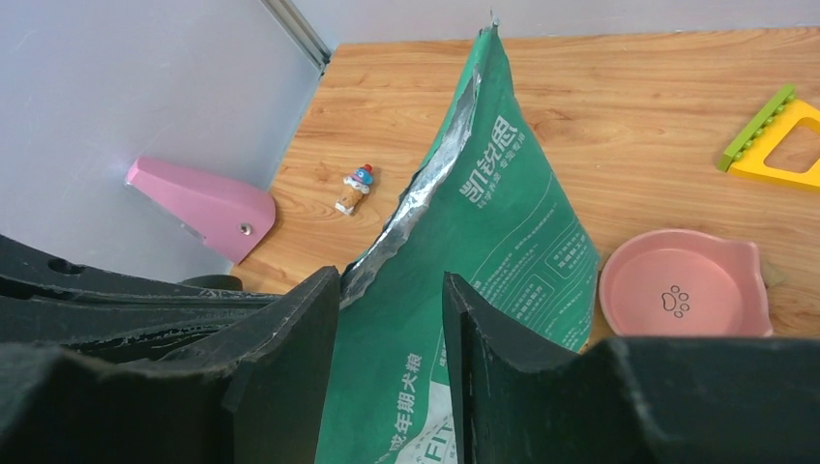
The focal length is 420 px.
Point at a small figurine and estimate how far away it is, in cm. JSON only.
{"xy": [360, 179], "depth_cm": 60.3}
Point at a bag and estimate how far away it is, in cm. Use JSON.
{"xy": [483, 224], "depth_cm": 18.8}
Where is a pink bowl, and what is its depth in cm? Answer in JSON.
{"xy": [682, 289], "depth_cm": 39.4}
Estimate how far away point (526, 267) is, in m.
0.22
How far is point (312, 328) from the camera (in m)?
0.10
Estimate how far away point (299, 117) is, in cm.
82.2
